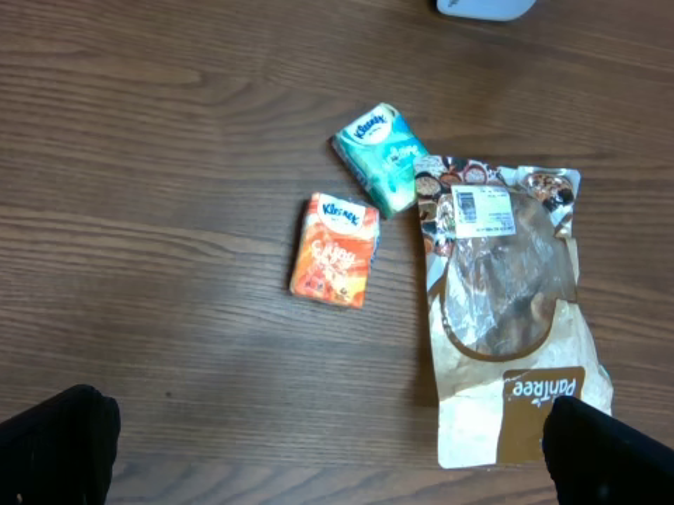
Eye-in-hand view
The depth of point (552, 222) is 36.5 cm.
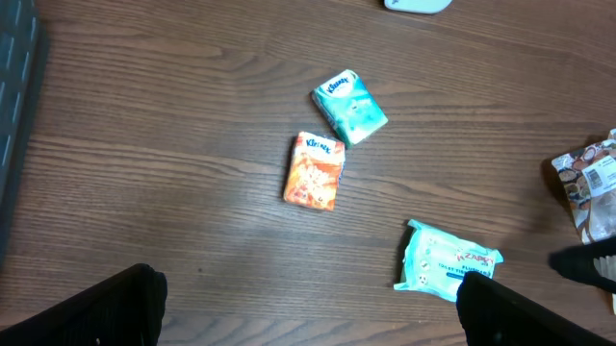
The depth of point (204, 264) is 31.1 cm.
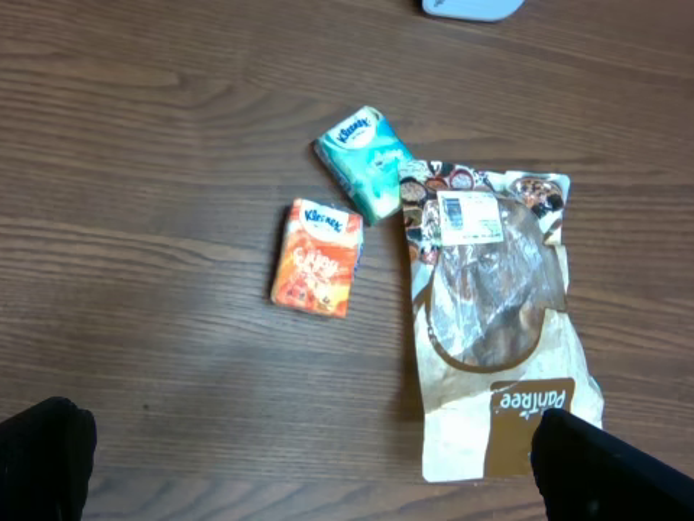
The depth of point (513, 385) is 32.4 cm.
